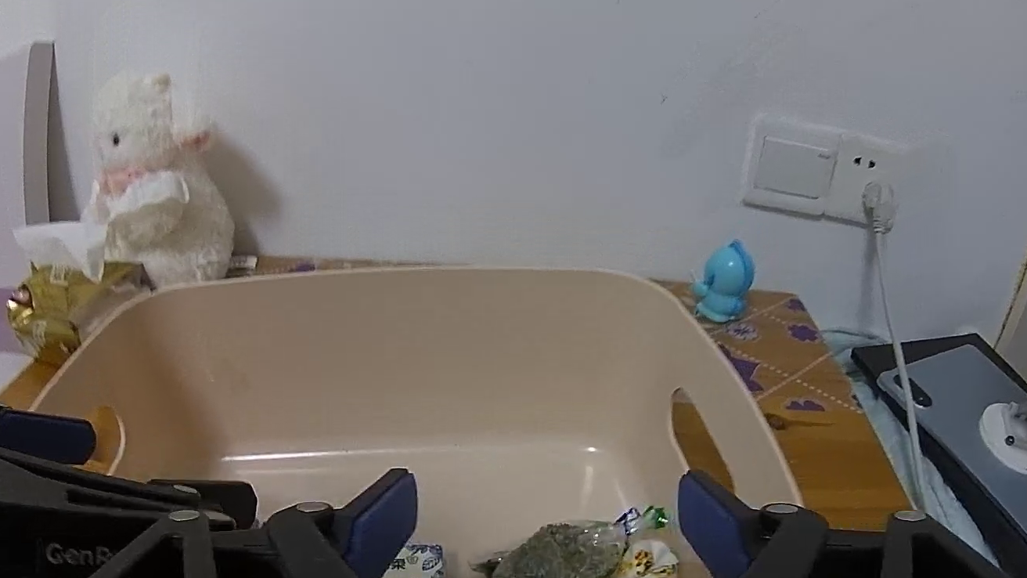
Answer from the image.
Input: Check the length of the blue figurine.
Output: 7.1 cm.
Input: How far off is the blue figurine from whoever took this picture?
Output: 45.8 cm.
